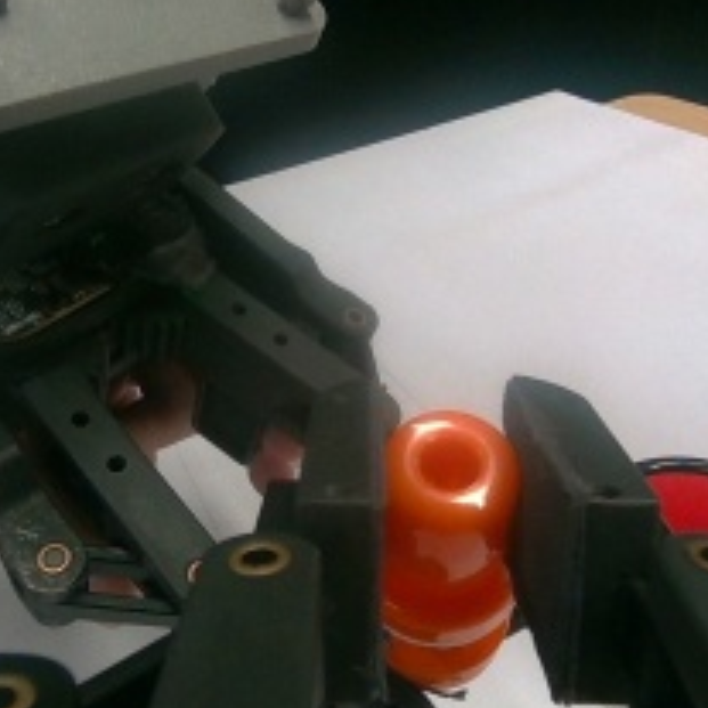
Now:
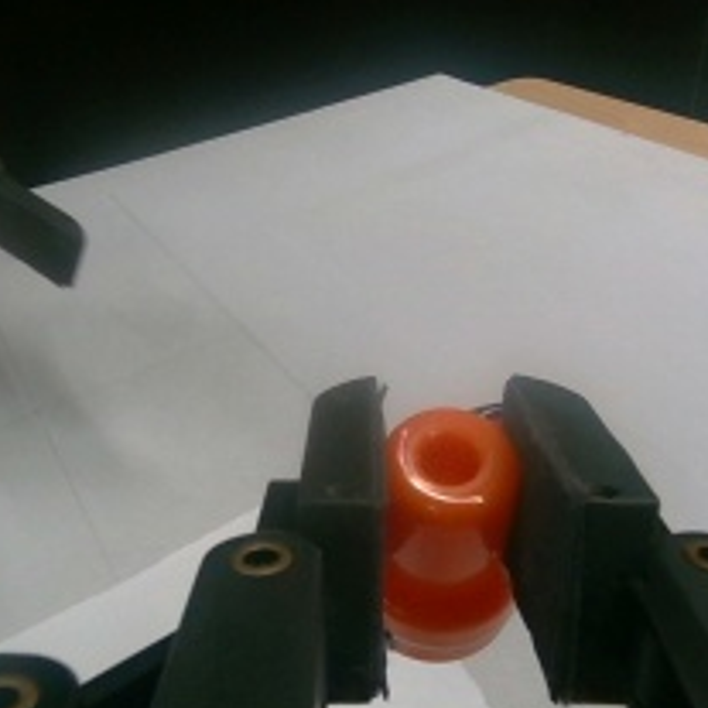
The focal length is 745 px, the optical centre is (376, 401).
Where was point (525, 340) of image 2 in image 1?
[671, 380]
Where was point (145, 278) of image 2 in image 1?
hidden
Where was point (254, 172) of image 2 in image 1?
[373, 192]
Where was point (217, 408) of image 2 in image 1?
hidden
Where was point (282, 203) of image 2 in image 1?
[403, 225]
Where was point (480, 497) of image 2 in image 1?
moved
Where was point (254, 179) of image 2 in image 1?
[373, 200]
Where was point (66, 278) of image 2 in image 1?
hidden
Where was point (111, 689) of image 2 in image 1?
on the gripper
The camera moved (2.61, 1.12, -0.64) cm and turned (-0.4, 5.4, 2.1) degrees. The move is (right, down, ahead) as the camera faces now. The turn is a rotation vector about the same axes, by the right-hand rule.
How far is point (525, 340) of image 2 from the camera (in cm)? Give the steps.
Same point in image 1: (671, 380)
Lens distortion: small
Corrected for the turn = (671, 380) rotated by (0.4, -5.4, -2.1) degrees = (592, 366)
Parallax in x = 592 - 525 = 67 px
Pixels from centre = 592 - 376 = 216 px
Depth = (focal length · move right - pixels from centre · move ahead) / parallax = (745 · 2.61 - 216 · (-0.64)) / 67 = (1944.45 - (-138.24)) / 67 = 2082.69 / 67 = 31.1 cm
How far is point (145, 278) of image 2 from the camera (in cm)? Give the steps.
Same point in image 1: hidden, so can't triangulate
Depth by eye ≈ 37.6 cm
